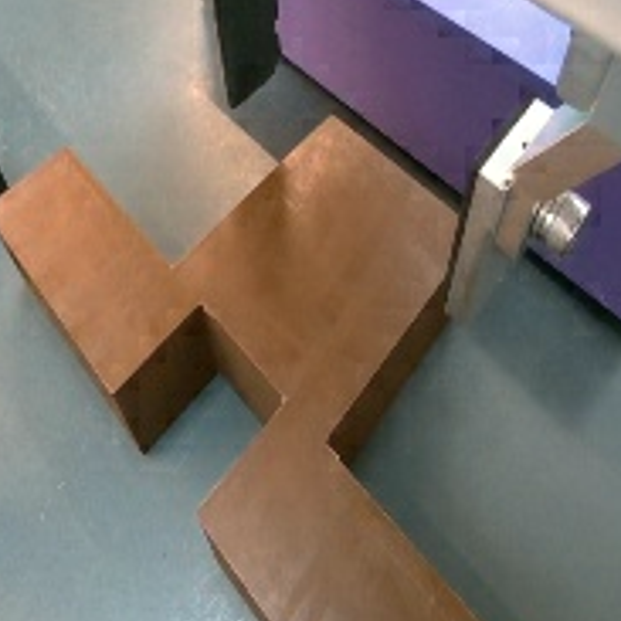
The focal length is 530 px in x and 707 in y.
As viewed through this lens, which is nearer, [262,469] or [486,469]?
[262,469]

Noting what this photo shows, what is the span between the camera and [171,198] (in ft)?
0.685

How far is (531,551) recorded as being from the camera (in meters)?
0.148

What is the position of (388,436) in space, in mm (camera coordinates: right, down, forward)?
(24, 29, 164)

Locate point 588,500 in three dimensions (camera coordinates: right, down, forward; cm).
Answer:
(8.1, 4.2, 15.4)

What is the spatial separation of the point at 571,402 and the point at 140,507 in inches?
5.30

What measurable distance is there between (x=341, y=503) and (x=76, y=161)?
0.403 feet

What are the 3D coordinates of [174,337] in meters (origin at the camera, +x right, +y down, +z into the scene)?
(-0.038, 0.006, 0.148)

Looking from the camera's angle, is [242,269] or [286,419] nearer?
[286,419]

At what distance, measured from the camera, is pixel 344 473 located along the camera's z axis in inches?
5.03

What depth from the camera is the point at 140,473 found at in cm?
16.1

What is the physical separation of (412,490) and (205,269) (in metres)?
0.078

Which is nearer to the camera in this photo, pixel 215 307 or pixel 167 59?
pixel 215 307

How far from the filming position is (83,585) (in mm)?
148

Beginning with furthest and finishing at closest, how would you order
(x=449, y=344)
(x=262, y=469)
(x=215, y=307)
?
1. (x=449, y=344)
2. (x=215, y=307)
3. (x=262, y=469)

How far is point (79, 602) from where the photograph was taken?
0.146m

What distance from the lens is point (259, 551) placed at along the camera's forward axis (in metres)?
0.121

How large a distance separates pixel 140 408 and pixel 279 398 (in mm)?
42

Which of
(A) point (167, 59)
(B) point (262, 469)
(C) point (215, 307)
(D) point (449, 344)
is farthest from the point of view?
(A) point (167, 59)

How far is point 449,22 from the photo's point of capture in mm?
167

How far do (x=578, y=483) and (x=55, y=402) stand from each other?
163mm

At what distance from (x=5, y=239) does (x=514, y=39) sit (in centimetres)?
16.4

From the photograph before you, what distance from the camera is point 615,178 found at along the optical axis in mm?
150
